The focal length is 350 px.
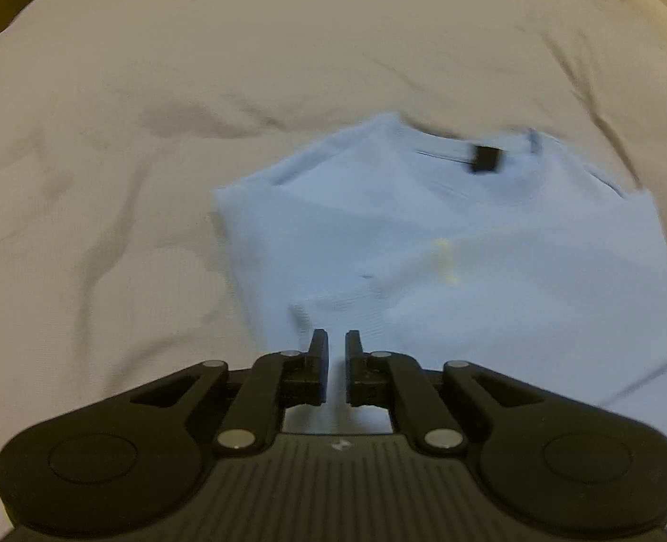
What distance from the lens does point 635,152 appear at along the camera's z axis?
1.043ft

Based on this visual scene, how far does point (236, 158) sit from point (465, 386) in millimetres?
245

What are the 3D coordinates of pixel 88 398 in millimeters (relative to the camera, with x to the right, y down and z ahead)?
(-162, 86, 180)

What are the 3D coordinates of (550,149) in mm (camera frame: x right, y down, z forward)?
(222, -122, 295)

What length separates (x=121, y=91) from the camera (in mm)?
282

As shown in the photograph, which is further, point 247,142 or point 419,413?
point 247,142

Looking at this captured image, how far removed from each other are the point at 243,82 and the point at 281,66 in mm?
47

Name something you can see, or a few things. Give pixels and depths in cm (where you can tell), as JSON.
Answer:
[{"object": "cream duvet", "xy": [156, 91], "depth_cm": 28.6}, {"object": "black neck label", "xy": [484, 158]}, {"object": "light blue T-shirt", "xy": [442, 233]}]

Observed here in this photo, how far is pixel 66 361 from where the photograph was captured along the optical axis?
18.7 cm

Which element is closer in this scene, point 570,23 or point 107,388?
point 107,388

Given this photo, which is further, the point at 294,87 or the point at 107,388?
the point at 294,87

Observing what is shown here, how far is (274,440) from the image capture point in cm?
6.5

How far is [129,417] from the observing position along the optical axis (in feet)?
0.21

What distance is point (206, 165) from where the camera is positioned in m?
0.26

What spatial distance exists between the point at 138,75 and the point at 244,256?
259 mm

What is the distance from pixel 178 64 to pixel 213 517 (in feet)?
1.31

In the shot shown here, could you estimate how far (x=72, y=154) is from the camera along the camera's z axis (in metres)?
0.25

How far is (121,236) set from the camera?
9.01 inches
